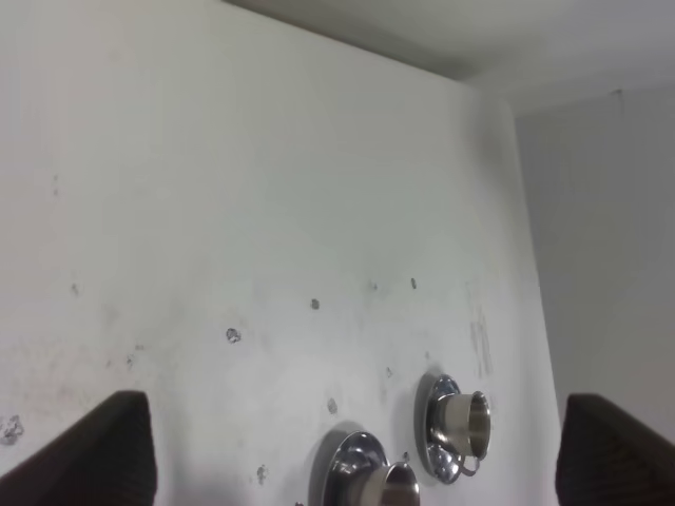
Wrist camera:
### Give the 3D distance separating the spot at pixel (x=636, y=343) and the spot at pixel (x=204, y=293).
Looks like 57.3 cm.

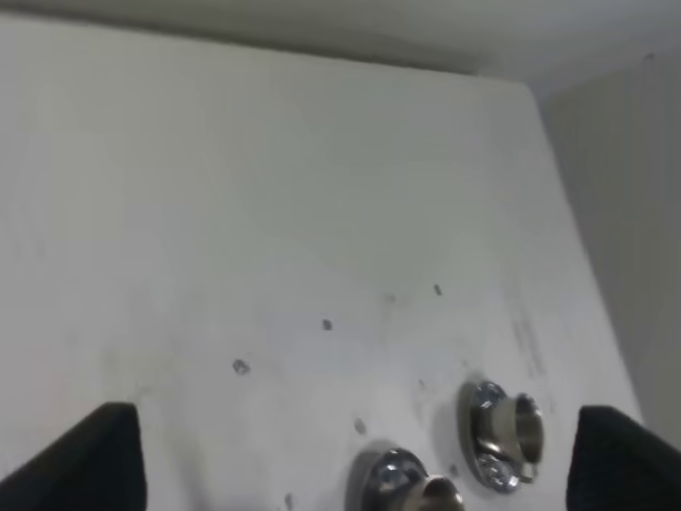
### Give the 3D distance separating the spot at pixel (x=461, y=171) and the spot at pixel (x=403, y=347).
Looks like 21.4 cm.

